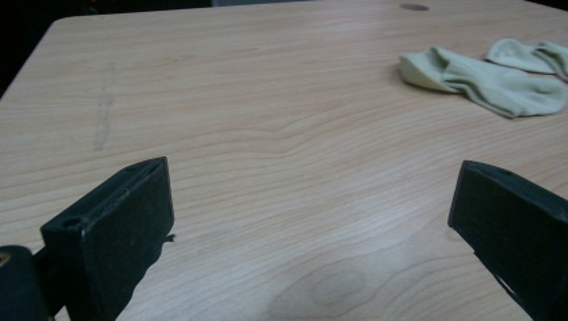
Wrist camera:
**distance from camera to point (185, 127)?**
The camera is 21.8 cm from point (185, 127).

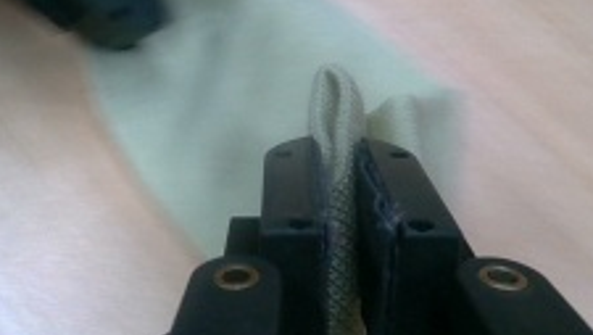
**distance from camera to point (538, 14)?**
The camera is 17.2 cm from point (538, 14).

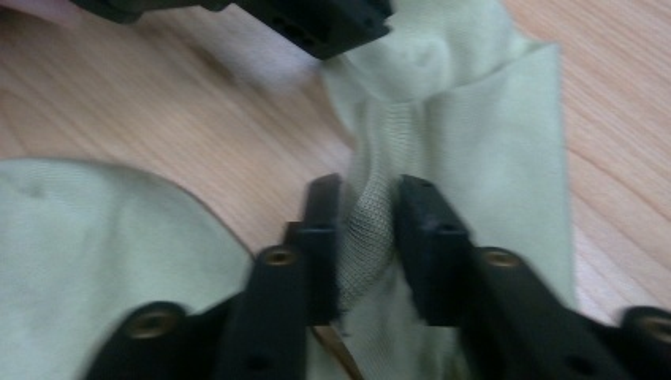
**distance from camera to point (111, 224)?**
The camera is 8.9 cm from point (111, 224).

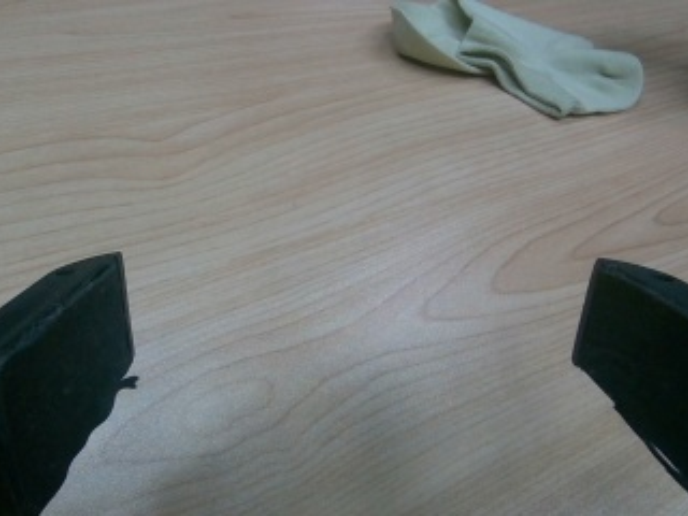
**distance from camera to point (291, 205)?**
The camera is 17.6 cm from point (291, 205).

